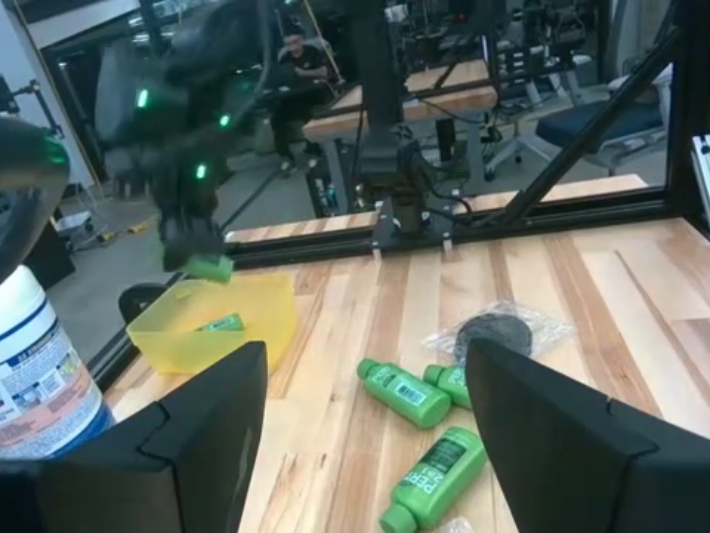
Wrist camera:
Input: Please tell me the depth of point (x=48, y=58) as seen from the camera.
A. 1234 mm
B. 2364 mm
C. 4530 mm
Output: C.
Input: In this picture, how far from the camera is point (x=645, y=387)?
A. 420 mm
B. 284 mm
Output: A.
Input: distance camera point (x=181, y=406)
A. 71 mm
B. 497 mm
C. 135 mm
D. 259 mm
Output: A.
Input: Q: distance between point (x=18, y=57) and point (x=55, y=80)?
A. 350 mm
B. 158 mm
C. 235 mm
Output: A.
